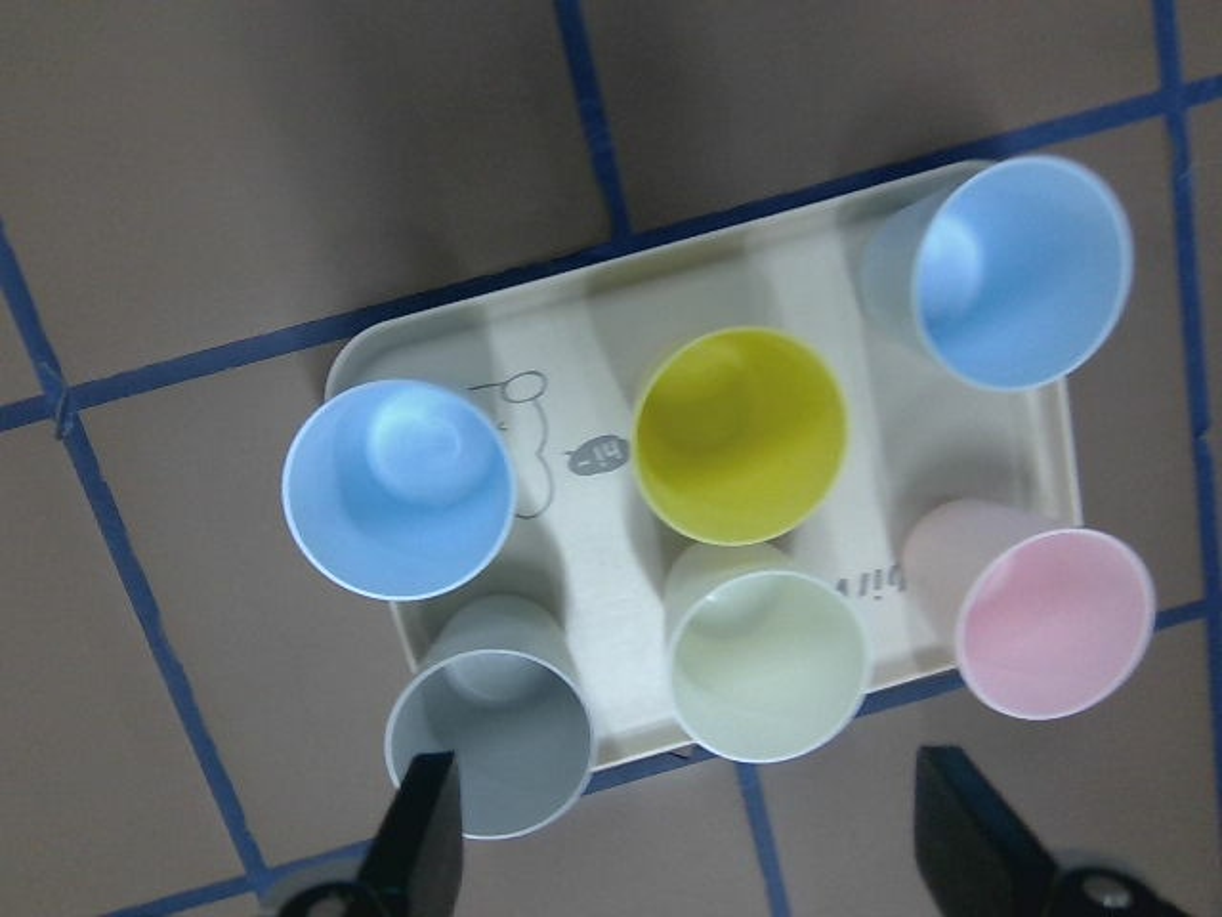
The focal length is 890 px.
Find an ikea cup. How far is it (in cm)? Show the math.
Location: (1054, 625)
Endpoints: (995, 709), (1047, 521)
Span in the image = sqrt((1047 - 995)**2 + (709 - 521)**2) = 195 px
True span ~ 7.4 cm
Distance = focal length * true span / span in the image = 890 * 7.4 / 195 = 33.8 cm
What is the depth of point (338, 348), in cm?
36.3
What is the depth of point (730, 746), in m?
0.332
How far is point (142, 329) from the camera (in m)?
0.353
